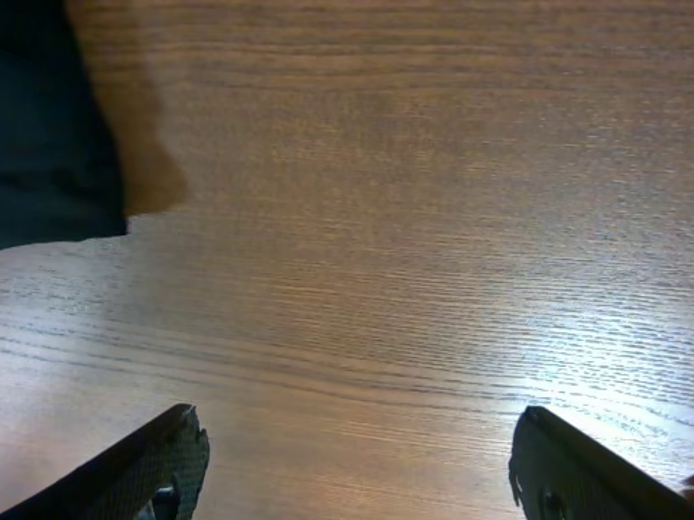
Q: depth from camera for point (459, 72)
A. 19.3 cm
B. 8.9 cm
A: A
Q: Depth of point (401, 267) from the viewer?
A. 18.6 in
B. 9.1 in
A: B
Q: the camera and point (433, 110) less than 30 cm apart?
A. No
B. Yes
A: B
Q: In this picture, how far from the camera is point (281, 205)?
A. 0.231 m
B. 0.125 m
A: A
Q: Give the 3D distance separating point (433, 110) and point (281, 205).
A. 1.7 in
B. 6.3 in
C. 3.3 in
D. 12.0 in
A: C
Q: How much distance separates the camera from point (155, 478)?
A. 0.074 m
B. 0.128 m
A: A
